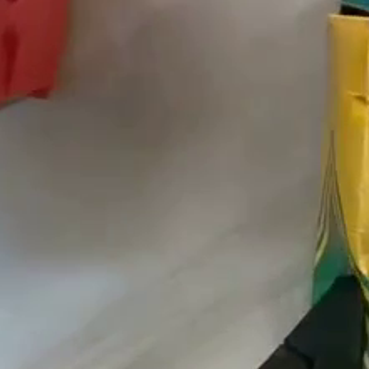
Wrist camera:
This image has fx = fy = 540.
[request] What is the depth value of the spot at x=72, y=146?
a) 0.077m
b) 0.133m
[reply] b
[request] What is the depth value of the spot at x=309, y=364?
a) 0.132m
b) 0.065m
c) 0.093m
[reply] b
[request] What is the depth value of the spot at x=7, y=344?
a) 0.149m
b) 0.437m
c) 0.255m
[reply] a
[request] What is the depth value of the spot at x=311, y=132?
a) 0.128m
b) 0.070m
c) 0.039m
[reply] a
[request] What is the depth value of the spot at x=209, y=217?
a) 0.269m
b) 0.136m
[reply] b
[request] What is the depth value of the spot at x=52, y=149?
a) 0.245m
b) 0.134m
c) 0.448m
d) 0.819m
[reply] b
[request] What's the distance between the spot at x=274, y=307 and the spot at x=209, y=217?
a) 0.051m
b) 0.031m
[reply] b
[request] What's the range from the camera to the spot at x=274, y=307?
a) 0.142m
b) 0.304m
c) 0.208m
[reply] a
